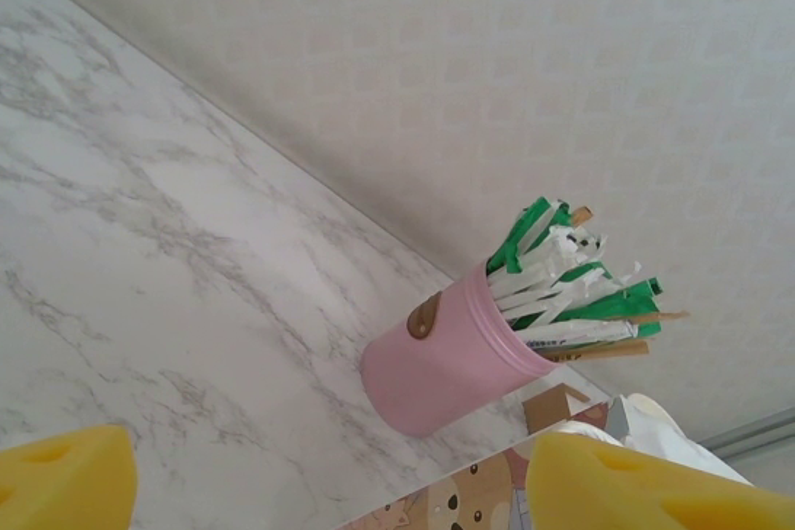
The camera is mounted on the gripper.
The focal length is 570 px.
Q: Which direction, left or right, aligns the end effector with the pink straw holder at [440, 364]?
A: Right.
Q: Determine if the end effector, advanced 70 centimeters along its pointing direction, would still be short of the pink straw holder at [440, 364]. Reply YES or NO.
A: NO.
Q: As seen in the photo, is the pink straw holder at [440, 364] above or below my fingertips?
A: Above.
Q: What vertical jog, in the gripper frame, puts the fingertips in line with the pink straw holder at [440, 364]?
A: 21.7 centimeters down.
